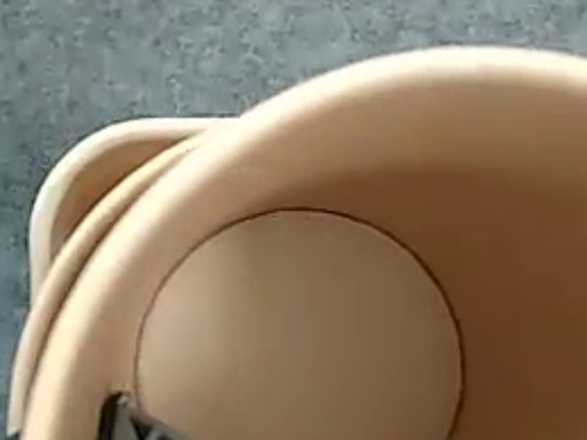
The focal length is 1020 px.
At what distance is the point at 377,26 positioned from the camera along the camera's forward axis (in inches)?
10.15

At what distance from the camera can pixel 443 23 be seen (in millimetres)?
260

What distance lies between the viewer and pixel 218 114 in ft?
0.832

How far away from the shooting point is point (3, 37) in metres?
0.248

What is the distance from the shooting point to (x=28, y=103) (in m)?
0.249

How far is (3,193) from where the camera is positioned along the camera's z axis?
249 millimetres
